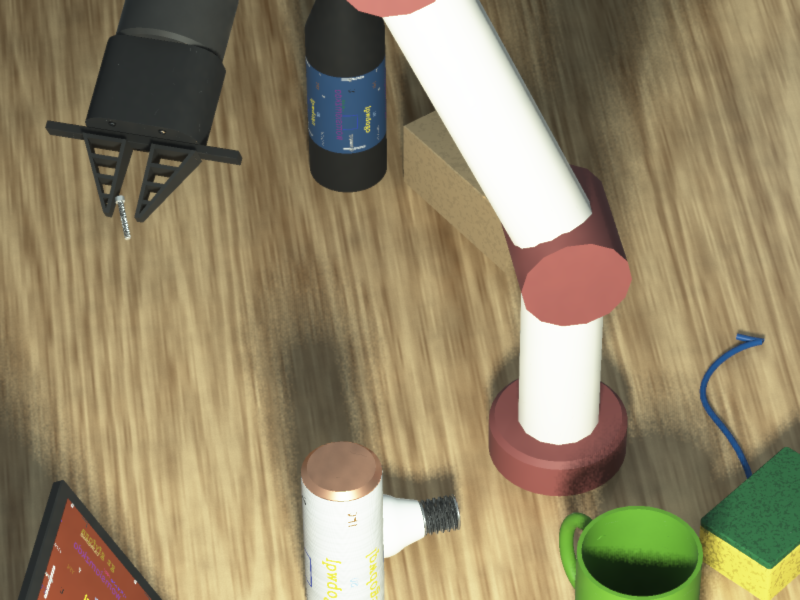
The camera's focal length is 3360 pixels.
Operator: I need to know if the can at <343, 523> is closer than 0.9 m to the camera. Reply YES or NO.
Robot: NO
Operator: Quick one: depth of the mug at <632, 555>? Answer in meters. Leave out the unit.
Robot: 2.22
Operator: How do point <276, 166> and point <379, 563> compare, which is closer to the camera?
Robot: point <379, 563>
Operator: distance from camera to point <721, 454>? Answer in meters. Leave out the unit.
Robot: 2.37
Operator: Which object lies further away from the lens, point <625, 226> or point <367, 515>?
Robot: point <625, 226>
